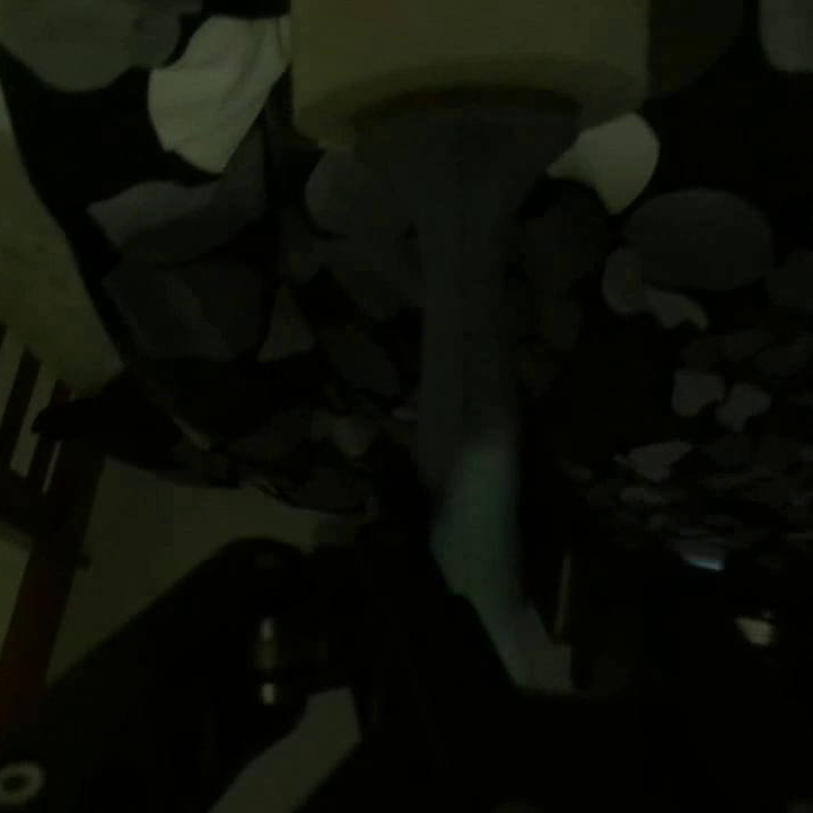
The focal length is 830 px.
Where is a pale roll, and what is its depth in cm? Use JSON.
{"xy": [471, 58], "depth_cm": 12.7}
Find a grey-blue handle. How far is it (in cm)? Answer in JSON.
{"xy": [471, 305], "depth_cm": 14.7}
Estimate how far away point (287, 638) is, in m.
0.118
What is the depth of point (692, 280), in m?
0.501
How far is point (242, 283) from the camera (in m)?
0.494
